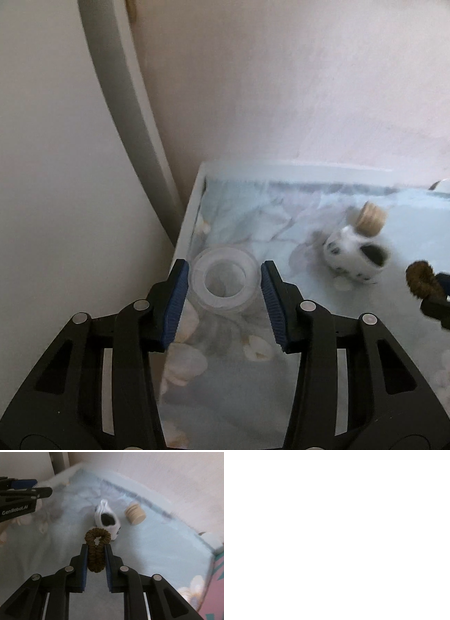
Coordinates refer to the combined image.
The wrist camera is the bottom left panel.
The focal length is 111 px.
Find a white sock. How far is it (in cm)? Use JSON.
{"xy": [107, 521], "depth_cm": 15.3}
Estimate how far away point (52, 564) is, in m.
0.14
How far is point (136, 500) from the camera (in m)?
0.21
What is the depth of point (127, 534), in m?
0.17
